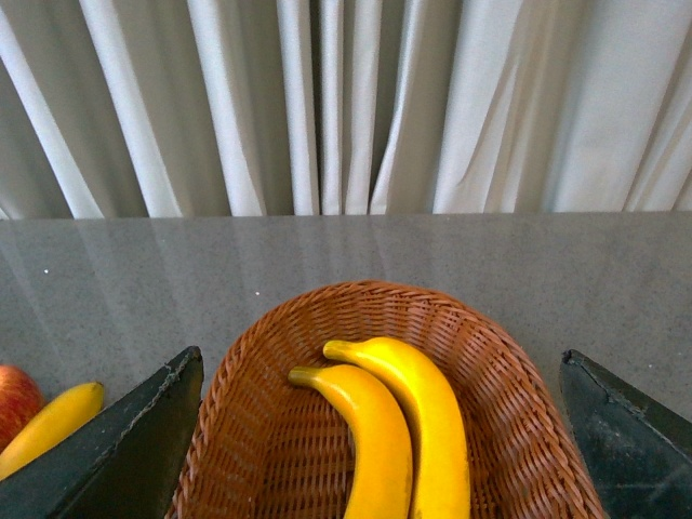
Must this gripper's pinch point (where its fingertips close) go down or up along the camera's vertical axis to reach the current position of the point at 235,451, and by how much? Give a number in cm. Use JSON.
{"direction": "down", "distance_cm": 10.8}

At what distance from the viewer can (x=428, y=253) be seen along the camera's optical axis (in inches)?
22.81

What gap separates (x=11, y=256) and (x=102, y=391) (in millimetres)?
355

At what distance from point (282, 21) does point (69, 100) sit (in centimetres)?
33.1

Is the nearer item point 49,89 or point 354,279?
point 354,279

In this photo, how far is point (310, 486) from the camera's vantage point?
0.987ft

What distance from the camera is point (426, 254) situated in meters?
0.58

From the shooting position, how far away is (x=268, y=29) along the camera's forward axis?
0.56 m

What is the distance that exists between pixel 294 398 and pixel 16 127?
0.61 metres

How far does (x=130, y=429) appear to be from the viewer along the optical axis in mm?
71

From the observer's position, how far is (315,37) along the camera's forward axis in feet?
1.79

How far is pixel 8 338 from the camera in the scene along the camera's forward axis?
17.81 inches

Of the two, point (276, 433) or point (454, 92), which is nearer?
point (276, 433)

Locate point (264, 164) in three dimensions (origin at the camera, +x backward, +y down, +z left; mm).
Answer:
(-663, -154, 126)

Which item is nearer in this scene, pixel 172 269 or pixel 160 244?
pixel 172 269

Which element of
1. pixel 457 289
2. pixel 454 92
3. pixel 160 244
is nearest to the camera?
pixel 457 289

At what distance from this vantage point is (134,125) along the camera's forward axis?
0.59m

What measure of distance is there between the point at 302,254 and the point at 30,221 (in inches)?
17.89

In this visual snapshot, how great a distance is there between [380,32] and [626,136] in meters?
0.36

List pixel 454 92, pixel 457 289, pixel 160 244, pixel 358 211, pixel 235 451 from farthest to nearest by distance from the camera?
pixel 358 211 → pixel 160 244 → pixel 454 92 → pixel 457 289 → pixel 235 451

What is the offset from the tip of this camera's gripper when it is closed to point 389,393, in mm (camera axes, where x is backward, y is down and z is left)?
(-226, 75, -25)

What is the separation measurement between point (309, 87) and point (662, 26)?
16.41 inches

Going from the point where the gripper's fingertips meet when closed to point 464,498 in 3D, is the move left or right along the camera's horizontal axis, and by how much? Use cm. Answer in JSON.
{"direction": "right", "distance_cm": 6.1}

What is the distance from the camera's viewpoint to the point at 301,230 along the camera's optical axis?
64.0 cm

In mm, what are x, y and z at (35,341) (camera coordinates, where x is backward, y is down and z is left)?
(-449, 81, 327)

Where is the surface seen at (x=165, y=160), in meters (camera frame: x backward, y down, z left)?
(-0.633, -0.154, 0.266)

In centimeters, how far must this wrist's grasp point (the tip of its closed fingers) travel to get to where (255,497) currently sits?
24.6
